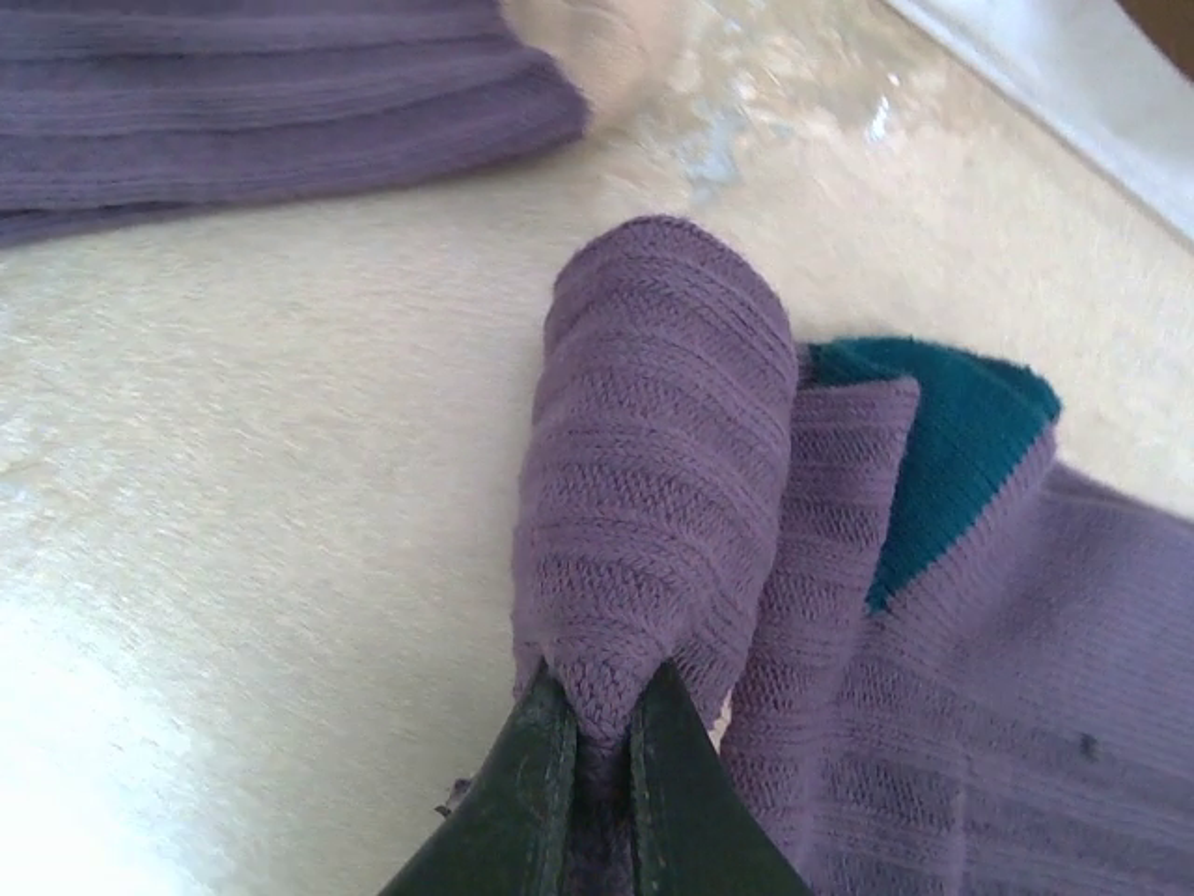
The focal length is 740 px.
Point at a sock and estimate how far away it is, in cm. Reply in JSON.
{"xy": [657, 458], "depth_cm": 8.7}
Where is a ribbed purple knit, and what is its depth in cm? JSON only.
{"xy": [142, 111], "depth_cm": 11.1}
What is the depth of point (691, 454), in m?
0.089
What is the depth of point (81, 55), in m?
0.110
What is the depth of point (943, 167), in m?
0.161
